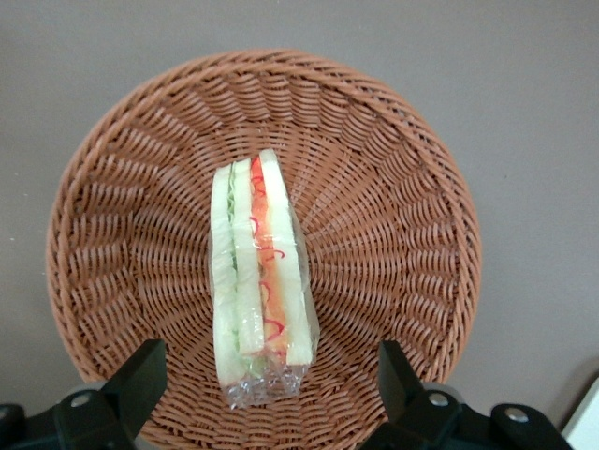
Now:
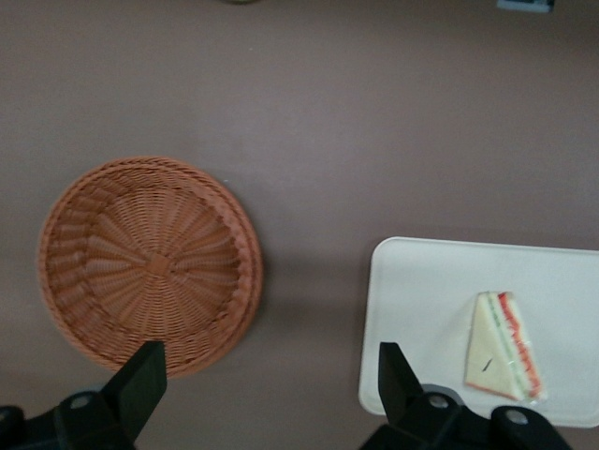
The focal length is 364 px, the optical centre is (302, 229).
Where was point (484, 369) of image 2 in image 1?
out of view
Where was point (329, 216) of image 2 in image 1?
[558, 294]
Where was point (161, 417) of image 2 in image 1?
out of view
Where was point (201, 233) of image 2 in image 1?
[360, 243]
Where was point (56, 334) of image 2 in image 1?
[39, 302]
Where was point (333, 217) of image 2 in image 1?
[562, 299]
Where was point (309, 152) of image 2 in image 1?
[578, 183]
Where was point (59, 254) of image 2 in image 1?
[107, 179]
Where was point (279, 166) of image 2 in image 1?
[522, 185]
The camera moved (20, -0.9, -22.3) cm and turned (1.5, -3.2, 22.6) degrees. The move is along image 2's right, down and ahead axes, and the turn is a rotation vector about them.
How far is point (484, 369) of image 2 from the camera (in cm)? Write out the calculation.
In image 1: out of view, so can't triangulate
Depth by eye ≈ 49.4 cm
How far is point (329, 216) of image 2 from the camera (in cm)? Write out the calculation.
In image 1: (558, 294)
Lens distortion: small
Corrected for the turn = (558, 294) rotated by (-1.5, 3.2, -22.6) degrees = (597, 194)
Shift in x = 597 − 329 = 268 px
Pixels from centre = 597 − 302 = 295 px
Depth = (focal length × move right − pixels from centre × move ahead) ÷ shift = (364 × 20 − 295 × (-22.3)) ÷ 268 = (7280 − (-6578.5)) ÷ 268 = 13858.5 ÷ 268 = 51.7 cm
